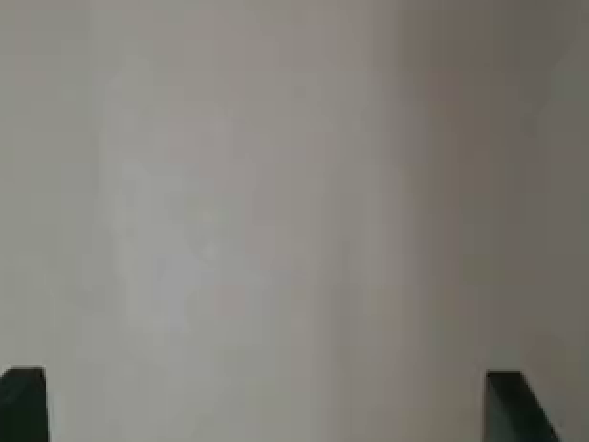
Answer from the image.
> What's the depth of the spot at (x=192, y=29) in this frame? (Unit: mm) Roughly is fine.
561
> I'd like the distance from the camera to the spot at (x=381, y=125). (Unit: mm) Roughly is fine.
573
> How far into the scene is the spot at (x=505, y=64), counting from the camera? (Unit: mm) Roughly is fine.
559
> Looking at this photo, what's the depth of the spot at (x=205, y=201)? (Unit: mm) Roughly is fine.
591
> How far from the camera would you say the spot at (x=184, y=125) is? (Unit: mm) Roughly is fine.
578
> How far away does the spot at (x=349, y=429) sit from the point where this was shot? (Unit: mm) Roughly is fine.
630
